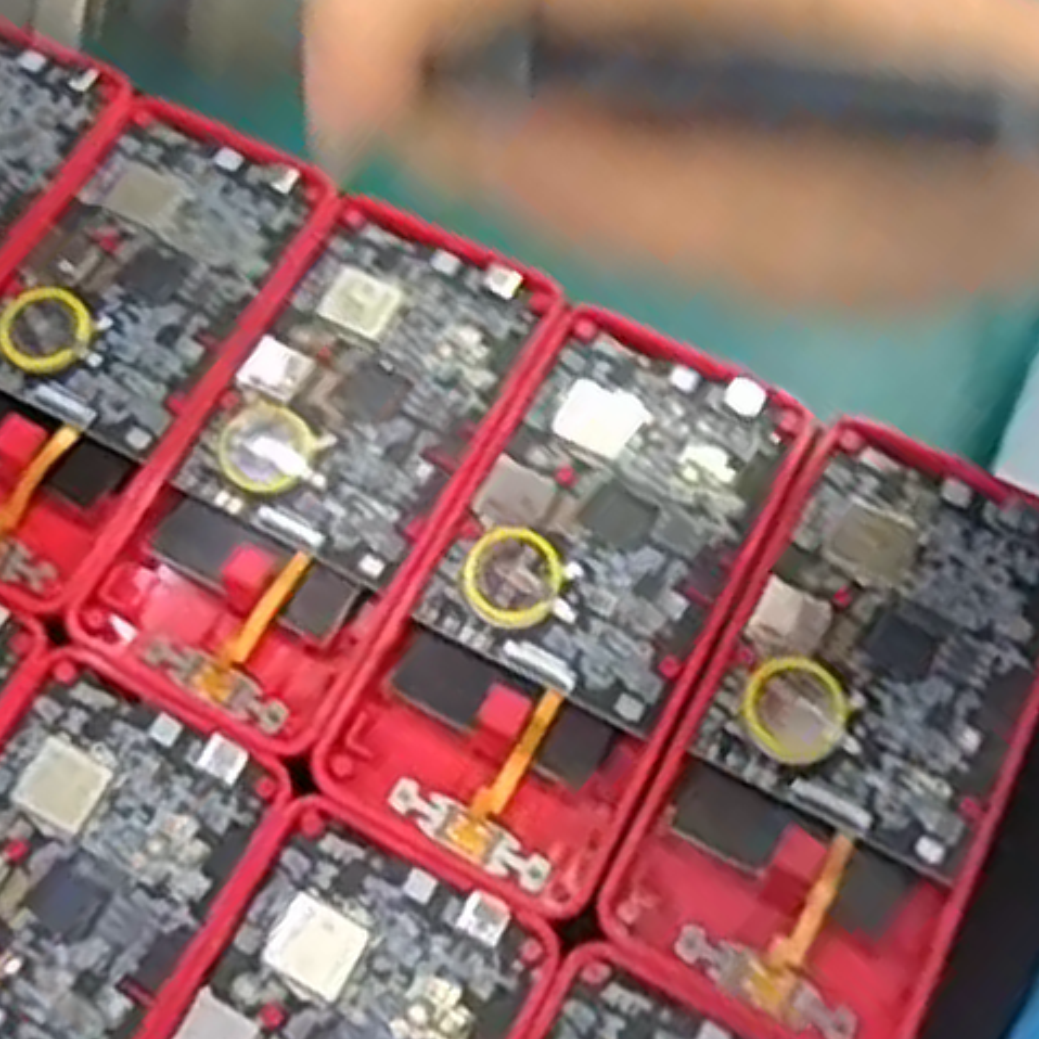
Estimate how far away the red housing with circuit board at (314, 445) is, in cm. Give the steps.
Edge pixels: (465, 240), (181, 696)
Real size ≈ 12.0 cm
Apparent size = √((465 − 181)² + (696 − 240)²) = 537 px
Focal length ≈ 1590 px
Distance = focal length × real size / apparent size = 1590 × 12.0 / 537 = 35.5 cm
